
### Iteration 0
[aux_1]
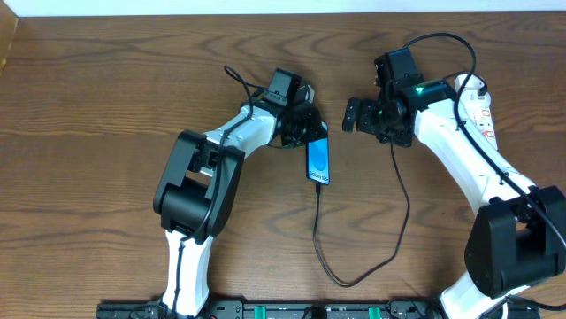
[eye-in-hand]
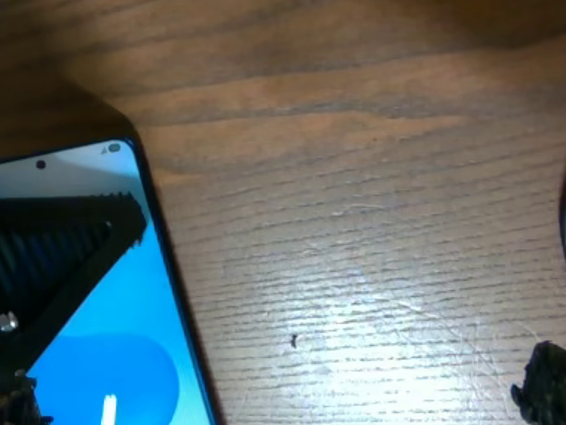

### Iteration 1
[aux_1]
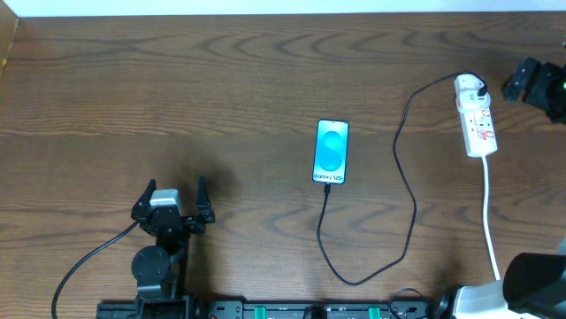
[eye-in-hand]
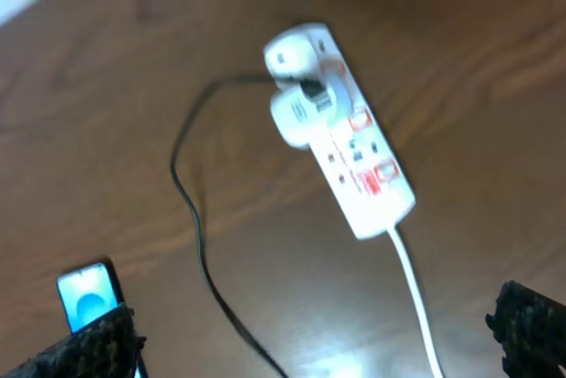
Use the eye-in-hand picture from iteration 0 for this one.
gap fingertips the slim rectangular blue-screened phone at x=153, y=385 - 10.7 cm
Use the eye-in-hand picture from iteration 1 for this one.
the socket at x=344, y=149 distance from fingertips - 25.1 cm
